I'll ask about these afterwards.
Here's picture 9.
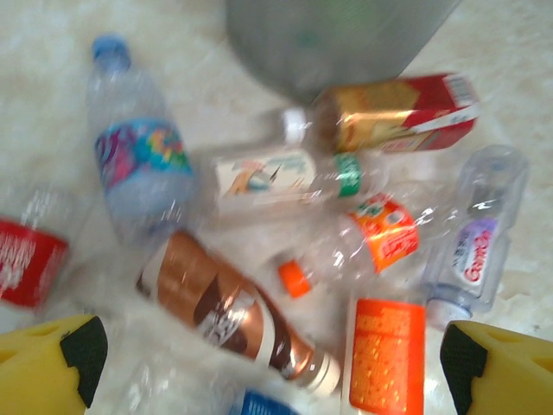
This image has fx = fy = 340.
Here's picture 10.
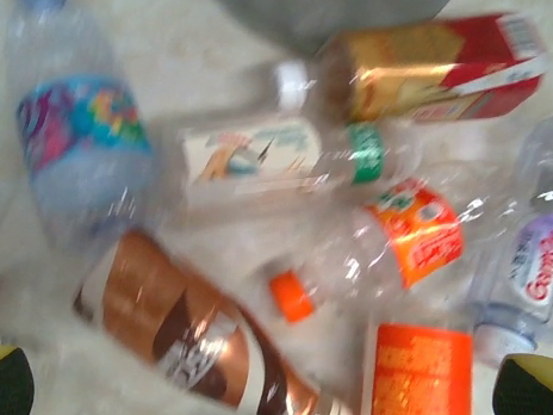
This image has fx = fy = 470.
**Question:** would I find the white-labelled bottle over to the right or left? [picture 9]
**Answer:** right

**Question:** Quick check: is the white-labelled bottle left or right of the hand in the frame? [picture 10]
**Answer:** right

